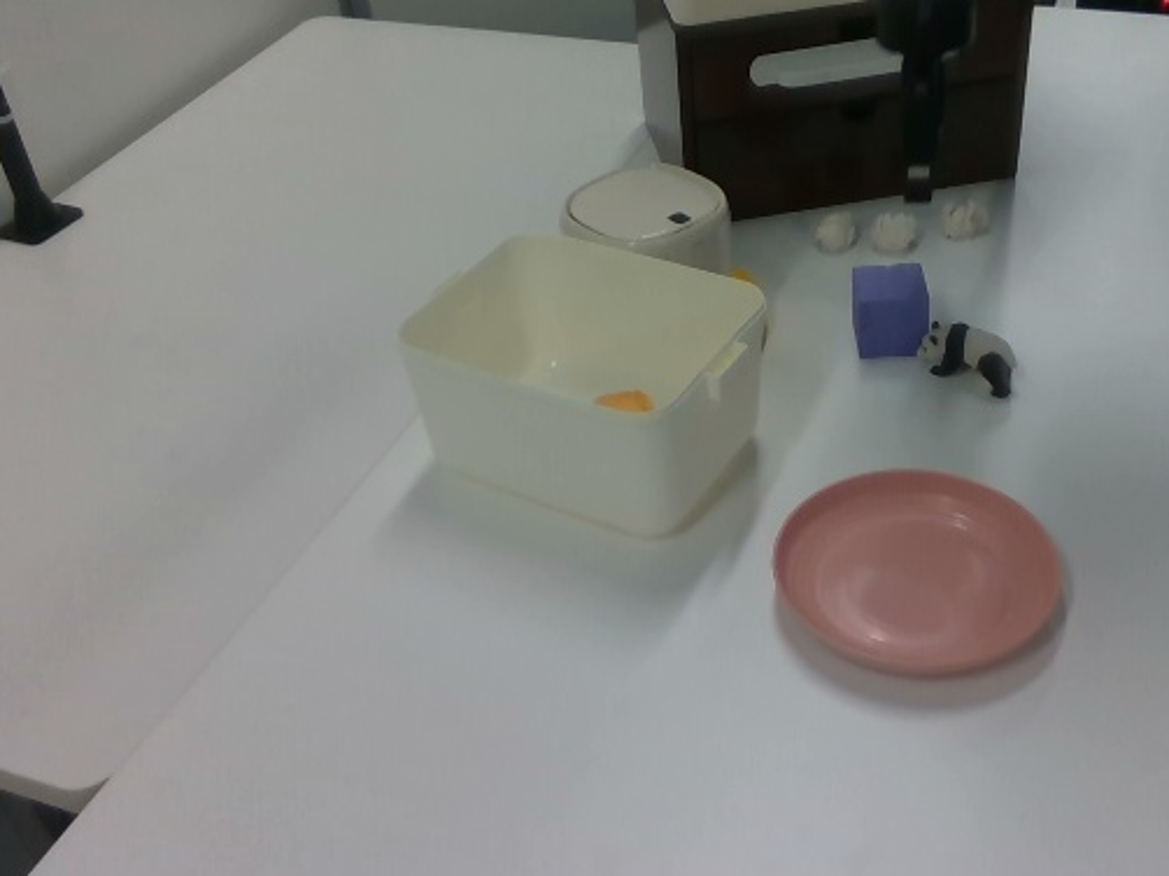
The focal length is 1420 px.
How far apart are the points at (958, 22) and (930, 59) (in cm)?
3.3
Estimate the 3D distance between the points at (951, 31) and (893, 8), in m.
0.047
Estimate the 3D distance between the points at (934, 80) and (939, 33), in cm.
3.6
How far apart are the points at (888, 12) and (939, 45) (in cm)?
4.6
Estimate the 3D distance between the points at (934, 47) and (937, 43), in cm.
0.4
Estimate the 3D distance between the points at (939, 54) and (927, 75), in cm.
1.8
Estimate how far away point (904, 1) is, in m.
1.047
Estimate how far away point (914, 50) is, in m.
1.065
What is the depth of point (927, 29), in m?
1.053
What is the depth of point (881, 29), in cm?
107.9
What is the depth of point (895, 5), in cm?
105.5
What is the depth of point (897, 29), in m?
1.063
